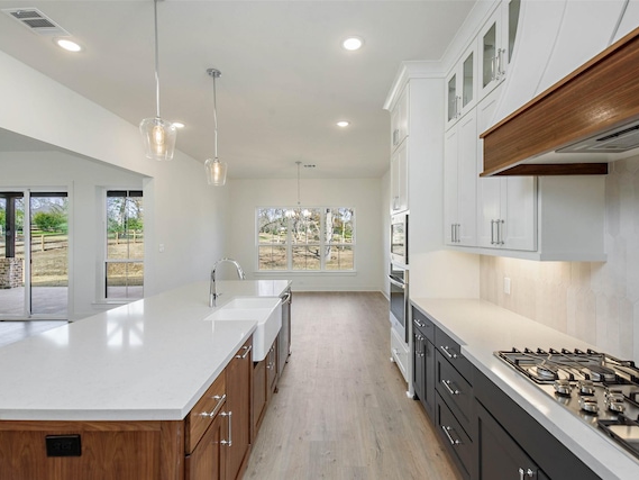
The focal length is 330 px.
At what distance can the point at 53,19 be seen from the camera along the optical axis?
7.70 ft

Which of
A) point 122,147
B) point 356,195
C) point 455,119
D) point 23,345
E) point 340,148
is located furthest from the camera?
point 356,195

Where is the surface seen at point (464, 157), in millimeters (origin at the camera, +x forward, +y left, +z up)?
(2440, -1077, 608)

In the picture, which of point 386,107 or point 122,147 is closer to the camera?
point 386,107

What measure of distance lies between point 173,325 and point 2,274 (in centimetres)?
601

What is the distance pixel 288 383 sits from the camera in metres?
3.30

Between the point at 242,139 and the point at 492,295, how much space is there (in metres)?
4.09

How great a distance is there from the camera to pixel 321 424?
2.60 m

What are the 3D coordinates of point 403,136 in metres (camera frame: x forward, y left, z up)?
(3.09, -0.79, 0.96)

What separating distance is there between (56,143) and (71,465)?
10.7 feet

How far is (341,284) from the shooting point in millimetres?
8517

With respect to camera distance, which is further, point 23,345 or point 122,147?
point 122,147

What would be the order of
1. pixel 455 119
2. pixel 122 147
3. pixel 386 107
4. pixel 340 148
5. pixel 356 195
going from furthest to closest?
pixel 356 195
pixel 340 148
pixel 122 147
pixel 386 107
pixel 455 119

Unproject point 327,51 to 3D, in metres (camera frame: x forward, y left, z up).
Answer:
(2.63, -0.06, 1.49)

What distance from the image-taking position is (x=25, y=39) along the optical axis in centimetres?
260

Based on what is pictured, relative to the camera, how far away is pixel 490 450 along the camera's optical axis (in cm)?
143

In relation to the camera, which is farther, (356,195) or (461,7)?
(356,195)

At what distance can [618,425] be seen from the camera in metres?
0.94

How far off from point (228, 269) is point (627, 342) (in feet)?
25.6

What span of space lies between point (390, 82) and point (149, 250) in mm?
4020

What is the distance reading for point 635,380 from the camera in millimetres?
1191

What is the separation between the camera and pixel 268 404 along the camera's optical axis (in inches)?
108

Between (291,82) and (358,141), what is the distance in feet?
7.09
